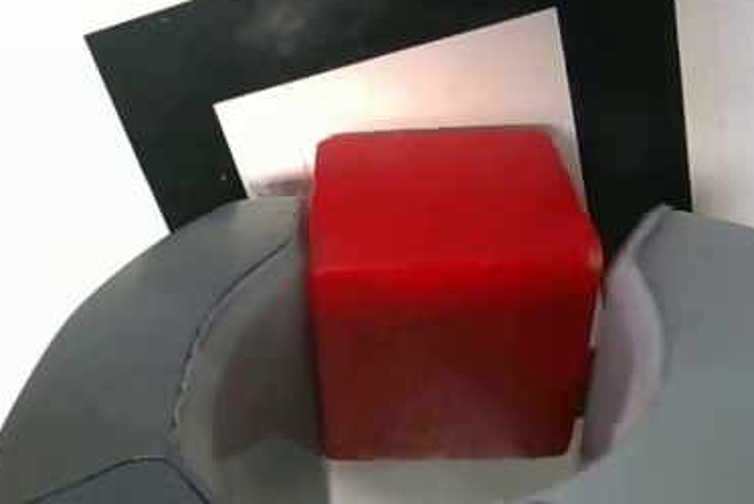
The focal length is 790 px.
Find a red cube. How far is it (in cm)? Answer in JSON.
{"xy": [451, 288], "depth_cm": 10.7}
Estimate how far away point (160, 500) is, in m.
0.07
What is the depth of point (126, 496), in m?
0.07
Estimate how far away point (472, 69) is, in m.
0.14
